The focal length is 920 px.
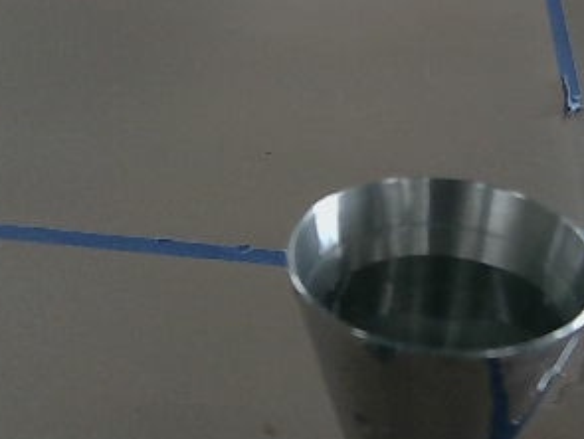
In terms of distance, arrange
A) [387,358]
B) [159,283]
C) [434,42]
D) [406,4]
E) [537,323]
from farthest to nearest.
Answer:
[406,4] > [434,42] > [159,283] > [537,323] > [387,358]

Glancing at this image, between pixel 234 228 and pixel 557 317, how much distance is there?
0.764 ft

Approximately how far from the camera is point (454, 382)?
12.3cm

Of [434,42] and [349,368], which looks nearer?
[349,368]

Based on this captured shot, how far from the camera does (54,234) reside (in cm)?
36.7

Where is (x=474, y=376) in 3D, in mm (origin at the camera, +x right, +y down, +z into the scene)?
(24, 21, 122)

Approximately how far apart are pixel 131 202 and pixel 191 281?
0.06 m

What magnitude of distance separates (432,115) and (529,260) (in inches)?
12.33

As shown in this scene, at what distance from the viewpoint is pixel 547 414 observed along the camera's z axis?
0.902ft

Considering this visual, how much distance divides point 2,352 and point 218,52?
26.5 centimetres

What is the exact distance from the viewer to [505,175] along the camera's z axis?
0.40m

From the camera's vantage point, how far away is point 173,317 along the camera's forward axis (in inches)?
12.61

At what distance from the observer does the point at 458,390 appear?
0.408 ft

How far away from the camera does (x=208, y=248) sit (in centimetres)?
35.7

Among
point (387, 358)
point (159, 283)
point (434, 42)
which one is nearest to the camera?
point (387, 358)

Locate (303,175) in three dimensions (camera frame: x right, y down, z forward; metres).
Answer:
(0.005, -0.019, 0.404)

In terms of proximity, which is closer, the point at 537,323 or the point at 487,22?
the point at 537,323

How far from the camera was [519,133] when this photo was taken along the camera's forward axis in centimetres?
43.8

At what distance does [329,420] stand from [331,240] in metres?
0.14

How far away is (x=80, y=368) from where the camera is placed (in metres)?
0.30

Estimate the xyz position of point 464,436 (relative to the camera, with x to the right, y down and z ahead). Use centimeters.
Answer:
(2.5, 3.1, 13.2)

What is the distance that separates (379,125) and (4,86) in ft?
0.63
